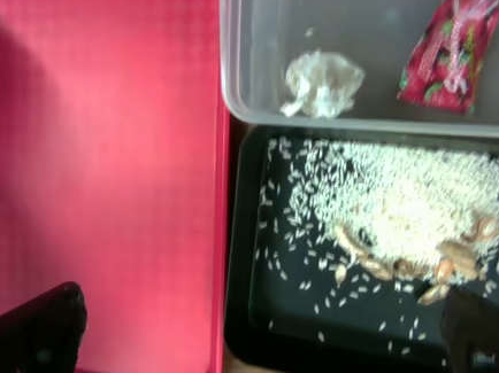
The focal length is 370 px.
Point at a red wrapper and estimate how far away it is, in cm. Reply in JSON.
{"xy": [451, 33], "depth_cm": 26.3}
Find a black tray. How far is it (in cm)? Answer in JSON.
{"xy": [245, 305], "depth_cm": 31.3}
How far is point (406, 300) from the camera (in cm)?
29.0
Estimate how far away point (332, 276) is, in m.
0.301
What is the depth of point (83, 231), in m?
0.352
